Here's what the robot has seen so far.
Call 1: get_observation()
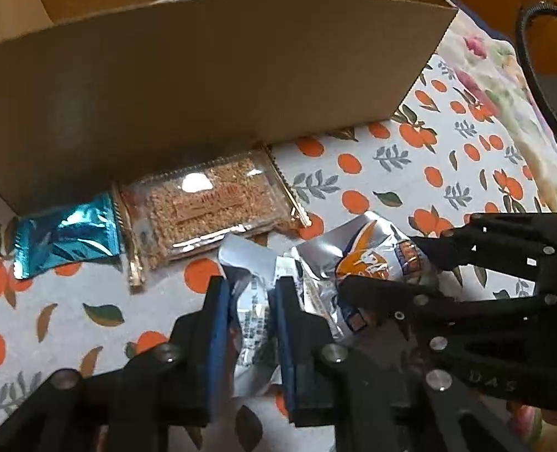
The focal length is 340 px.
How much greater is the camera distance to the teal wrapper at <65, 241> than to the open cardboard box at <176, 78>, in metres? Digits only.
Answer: 0.023
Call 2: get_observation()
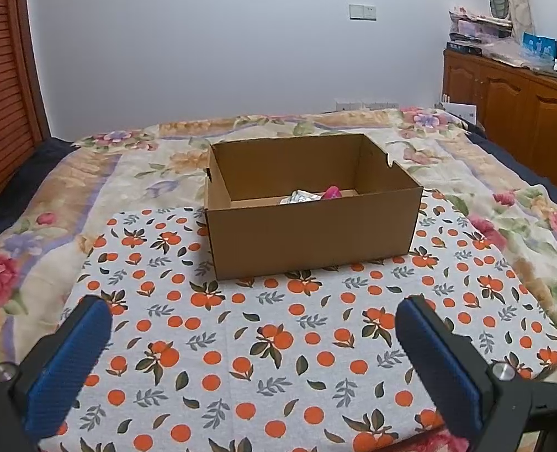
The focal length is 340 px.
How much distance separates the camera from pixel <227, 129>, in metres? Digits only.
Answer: 1.113
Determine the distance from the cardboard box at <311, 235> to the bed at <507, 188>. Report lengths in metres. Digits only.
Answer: 0.645
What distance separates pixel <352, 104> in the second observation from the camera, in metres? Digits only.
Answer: 1.982
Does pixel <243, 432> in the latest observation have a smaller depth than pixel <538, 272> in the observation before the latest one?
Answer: nope
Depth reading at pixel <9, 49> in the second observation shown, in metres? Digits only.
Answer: 0.637
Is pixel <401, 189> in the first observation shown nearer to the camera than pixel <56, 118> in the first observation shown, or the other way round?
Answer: pixel <56, 118> in the first observation shown
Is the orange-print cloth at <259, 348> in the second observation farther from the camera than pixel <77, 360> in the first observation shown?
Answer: yep
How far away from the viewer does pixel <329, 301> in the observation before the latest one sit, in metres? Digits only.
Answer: 0.187
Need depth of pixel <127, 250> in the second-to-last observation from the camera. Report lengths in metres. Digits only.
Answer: 0.170
